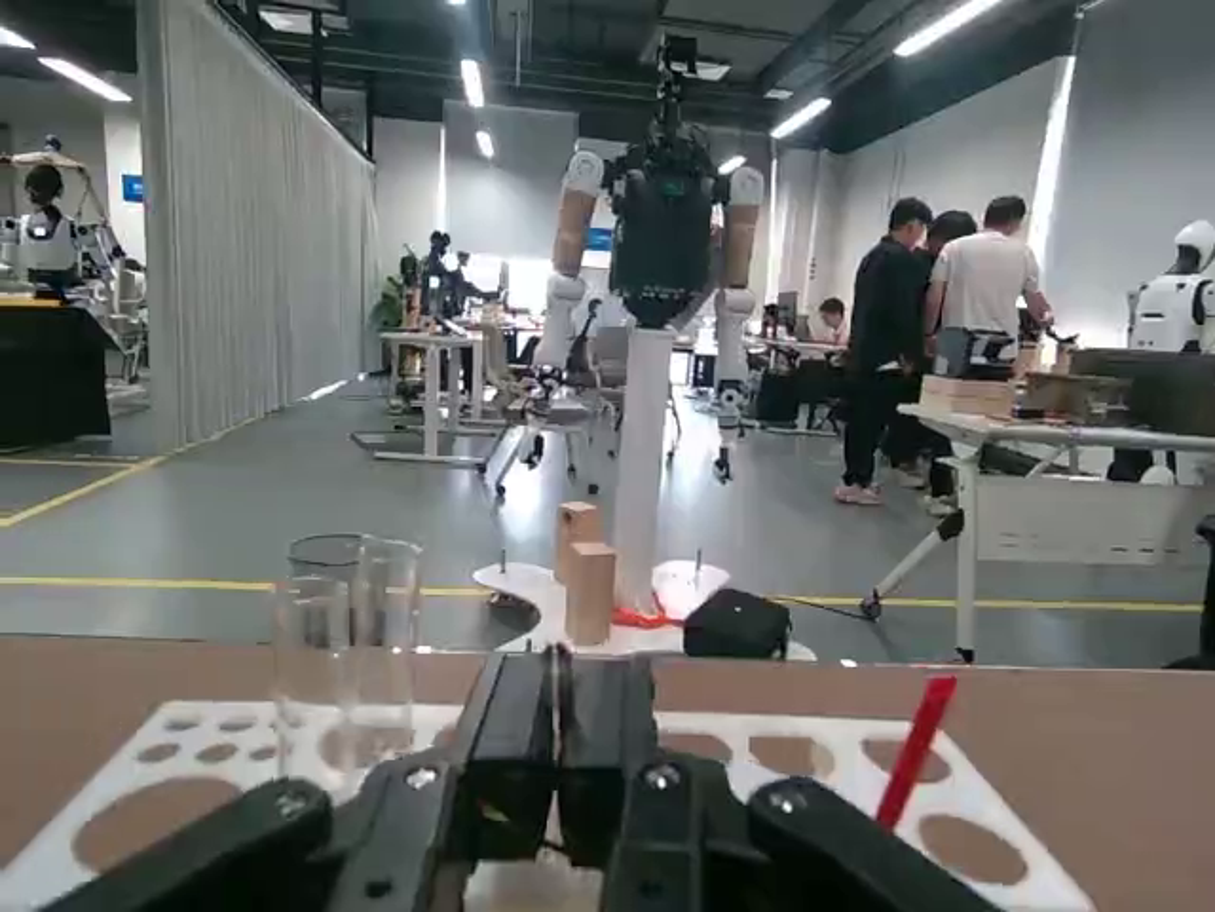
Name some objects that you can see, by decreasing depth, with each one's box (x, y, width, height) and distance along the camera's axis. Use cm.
black bag: [756, 370, 45, 54]; 673.2 cm
white desk: [746, 336, 101, 101]; 647.6 cm
gray curtain: [139, 0, 239, 445]; 525.3 cm
humanoid robot: [17, 163, 63, 133]; 465.0 cm
white desk: [376, 331, 108, 138]; 415.0 cm
humanoid robot: [1130, 220, 85, 133]; 342.9 cm
wooden block: [554, 502, 50, 81]; 217.0 cm
wooden box: [919, 376, 97, 42]; 216.7 cm
white desk: [900, 405, 315, 254]; 215.1 cm
wooden box: [1023, 372, 108, 56]; 211.5 cm
black bag: [683, 589, 109, 70]; 182.3 cm
wooden block: [566, 542, 51, 104]; 181.1 cm
humanoid robot: [535, 38, 230, 581]; 180.3 cm

